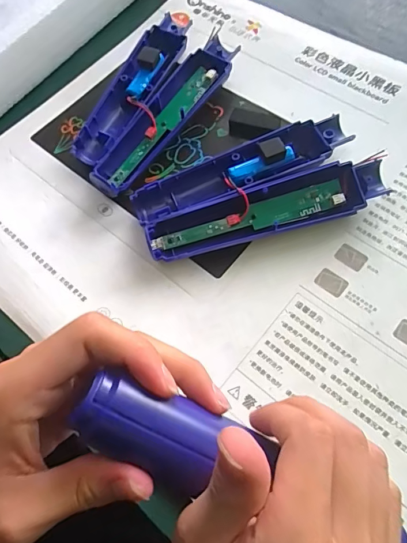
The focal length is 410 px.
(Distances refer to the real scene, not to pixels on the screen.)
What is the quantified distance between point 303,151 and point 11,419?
26.6cm

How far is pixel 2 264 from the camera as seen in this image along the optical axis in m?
0.31

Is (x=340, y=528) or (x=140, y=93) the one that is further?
(x=140, y=93)

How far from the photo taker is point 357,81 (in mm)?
360

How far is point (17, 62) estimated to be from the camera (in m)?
0.35

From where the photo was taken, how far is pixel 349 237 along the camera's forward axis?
0.30 meters

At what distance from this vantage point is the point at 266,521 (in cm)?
14.0

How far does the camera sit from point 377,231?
0.30 meters

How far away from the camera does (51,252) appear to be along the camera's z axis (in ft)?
1.01

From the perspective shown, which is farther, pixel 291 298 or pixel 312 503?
pixel 291 298

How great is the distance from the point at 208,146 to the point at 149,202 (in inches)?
3.01

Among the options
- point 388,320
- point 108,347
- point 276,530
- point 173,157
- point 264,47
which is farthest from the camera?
point 264,47

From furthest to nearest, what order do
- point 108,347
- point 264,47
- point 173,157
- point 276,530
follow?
point 264,47 > point 173,157 > point 108,347 > point 276,530

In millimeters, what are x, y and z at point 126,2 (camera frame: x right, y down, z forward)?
(-78, -274, 420)

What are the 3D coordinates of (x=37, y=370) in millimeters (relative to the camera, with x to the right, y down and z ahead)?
(-64, 38, 158)

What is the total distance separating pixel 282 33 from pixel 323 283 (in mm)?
260

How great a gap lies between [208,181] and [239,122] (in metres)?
0.07

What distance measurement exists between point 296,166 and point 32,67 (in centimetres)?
25.4

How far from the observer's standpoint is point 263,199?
0.982 feet

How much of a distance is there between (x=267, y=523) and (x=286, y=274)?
177 millimetres

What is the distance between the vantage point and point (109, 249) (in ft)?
1.01

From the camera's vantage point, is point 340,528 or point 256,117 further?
point 256,117

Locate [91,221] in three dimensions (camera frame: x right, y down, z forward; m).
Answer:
(-0.086, -0.039, 0.319)
